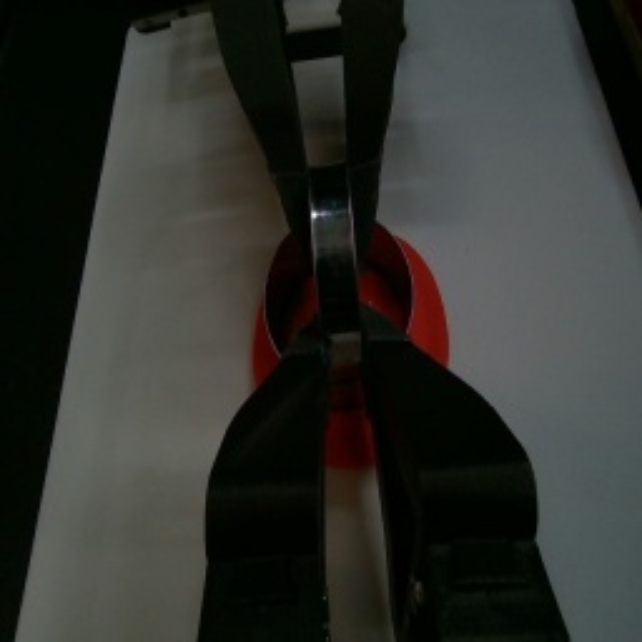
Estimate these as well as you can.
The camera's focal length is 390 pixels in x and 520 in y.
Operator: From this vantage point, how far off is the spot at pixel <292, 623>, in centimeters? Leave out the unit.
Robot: 6.4
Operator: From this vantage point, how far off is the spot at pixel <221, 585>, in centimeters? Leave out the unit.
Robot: 6.8
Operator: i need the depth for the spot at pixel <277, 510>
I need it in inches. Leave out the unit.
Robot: 2.8
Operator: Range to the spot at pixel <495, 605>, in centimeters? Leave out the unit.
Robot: 6.4
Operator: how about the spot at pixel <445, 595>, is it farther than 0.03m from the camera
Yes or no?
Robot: yes
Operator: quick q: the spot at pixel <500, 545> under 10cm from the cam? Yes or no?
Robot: yes
